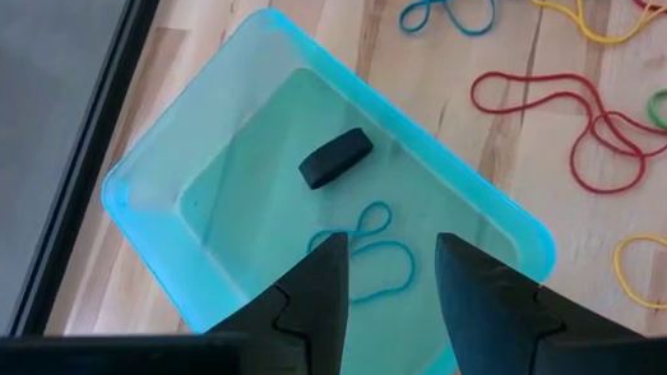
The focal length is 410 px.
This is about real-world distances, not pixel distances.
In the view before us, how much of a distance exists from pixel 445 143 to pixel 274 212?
0.463ft

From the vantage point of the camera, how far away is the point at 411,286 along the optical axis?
0.281m

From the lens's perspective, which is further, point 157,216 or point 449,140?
point 157,216

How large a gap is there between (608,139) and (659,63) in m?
0.061

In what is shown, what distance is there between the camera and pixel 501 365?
6.8cm

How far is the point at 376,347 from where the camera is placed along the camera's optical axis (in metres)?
0.282

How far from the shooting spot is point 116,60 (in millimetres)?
398

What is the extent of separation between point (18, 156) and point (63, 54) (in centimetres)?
45.1

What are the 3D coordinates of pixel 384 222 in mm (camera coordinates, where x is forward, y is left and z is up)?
(296, -37, -25)

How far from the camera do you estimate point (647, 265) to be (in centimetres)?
23.8

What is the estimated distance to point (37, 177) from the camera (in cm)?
164.3

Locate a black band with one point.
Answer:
(336, 157)

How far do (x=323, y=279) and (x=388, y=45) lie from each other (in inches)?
11.13

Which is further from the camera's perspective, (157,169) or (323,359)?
(157,169)

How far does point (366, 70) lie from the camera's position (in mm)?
327

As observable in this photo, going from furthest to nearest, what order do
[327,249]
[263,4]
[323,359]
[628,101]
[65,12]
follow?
[65,12], [263,4], [628,101], [327,249], [323,359]

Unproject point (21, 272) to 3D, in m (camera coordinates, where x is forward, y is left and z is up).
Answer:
(1.571, 1.144, -0.310)

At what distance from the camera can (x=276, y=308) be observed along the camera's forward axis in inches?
2.64

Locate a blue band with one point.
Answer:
(371, 245)
